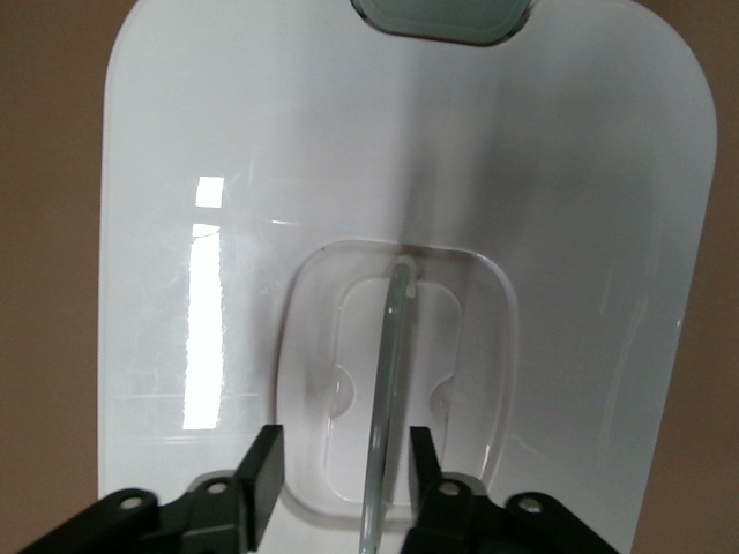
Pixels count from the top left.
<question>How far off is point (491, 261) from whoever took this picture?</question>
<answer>18.2 centimeters</answer>
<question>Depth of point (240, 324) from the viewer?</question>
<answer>18.0 centimeters</answer>
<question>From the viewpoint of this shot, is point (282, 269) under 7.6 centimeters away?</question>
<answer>nope</answer>
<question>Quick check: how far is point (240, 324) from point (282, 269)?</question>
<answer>2.8 centimeters</answer>
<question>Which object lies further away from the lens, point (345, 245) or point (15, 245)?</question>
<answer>point (15, 245)</answer>
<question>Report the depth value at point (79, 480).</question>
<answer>34.3 centimeters</answer>
